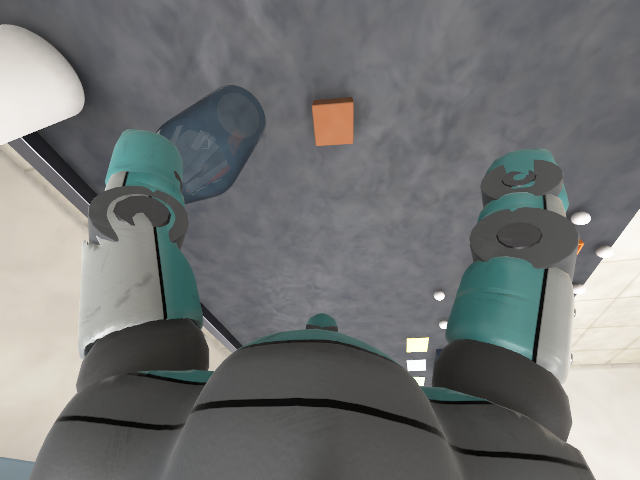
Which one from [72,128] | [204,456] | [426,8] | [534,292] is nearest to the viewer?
[204,456]

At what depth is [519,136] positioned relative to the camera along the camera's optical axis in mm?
333

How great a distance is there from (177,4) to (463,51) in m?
0.311

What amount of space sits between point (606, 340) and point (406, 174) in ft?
10.765

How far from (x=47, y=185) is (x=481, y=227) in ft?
7.121

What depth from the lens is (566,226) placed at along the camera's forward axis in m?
0.062

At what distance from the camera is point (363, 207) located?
42.4 centimetres

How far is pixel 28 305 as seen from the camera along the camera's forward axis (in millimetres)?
1344

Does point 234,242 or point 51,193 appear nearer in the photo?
point 234,242

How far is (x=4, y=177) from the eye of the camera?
1.321 meters

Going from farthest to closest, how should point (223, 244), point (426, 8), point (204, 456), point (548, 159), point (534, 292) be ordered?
point (223, 244) → point (426, 8) → point (548, 159) → point (534, 292) → point (204, 456)

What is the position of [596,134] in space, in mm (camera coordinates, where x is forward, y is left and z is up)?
(326, -360, 137)

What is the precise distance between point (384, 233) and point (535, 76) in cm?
27.8

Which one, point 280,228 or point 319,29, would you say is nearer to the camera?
point 319,29

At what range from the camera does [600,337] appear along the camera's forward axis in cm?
225.1

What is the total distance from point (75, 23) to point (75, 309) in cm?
189.5

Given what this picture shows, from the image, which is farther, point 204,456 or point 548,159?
point 548,159

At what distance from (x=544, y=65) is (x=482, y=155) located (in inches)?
4.23

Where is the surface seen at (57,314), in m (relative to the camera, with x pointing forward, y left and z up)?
(1.459, 1.527, -0.433)

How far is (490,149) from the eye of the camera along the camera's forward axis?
34.7 centimetres

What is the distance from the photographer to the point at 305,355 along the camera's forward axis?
0.030 m

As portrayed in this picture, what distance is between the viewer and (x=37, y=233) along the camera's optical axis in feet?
4.661

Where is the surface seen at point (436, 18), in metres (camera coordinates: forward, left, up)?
(0.260, -0.121, 0.229)
